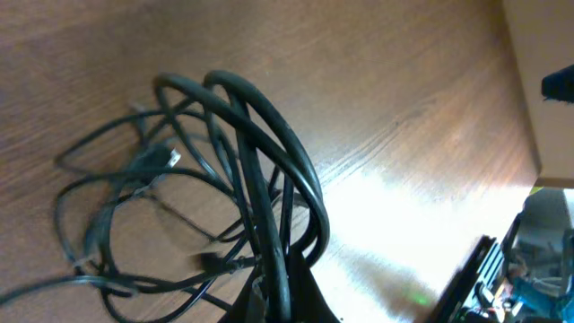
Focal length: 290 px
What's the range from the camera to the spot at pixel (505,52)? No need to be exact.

That's 26in.

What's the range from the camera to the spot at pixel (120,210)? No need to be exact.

That's 10in.

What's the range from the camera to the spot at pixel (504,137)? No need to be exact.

That's 26in.

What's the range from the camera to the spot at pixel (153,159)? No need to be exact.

That's 10in.

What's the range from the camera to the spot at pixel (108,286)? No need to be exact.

That's 10in.

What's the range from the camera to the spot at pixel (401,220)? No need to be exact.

That's 18in.

